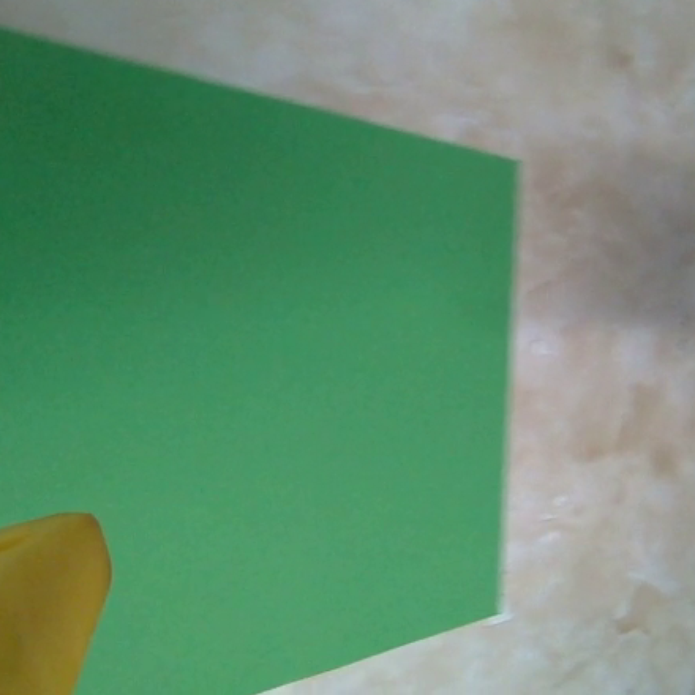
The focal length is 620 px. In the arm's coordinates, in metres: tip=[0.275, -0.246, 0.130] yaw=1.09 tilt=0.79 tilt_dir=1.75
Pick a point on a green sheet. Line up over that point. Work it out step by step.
Green sheet: at (234, 297)
Where the gripper would land: (171, 436)
Gap right in the picture ≈ 0.019 m
Gap up in the picture ≈ 0.041 m
Picture right, in the arm's axes = (cos(yaw), sin(yaw)) = (cos(1.09), sin(1.09)) = (0.462, 0.887)
Picture up, in the arm's axes = (-sin(yaw), cos(yaw)) = (-0.887, 0.462)
Move = gap right × picture right + gap up × picture up = 0.019 × (0.462, 0.887) + 0.041 × (-0.887, 0.462) = (-0.028, 0.036) m
Target = tip + move = (0.275, -0.246) + (-0.028, 0.036) = (0.247, -0.210) m
Distance to move = √((-0.028)² + 0.036²) = 0.046 m
Lined up before moving (within 0.02 m)? 0.046 ≥ 0.02, so no
